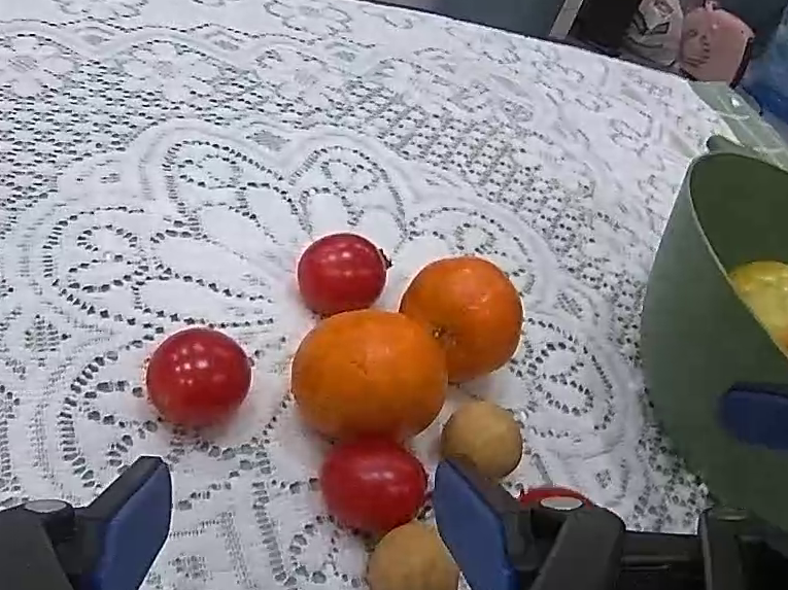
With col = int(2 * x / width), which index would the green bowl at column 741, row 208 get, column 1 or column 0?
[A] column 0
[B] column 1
B
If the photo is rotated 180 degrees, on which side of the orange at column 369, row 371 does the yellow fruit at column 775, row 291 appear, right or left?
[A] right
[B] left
B
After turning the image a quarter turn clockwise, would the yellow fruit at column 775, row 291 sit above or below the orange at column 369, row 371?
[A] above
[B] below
B
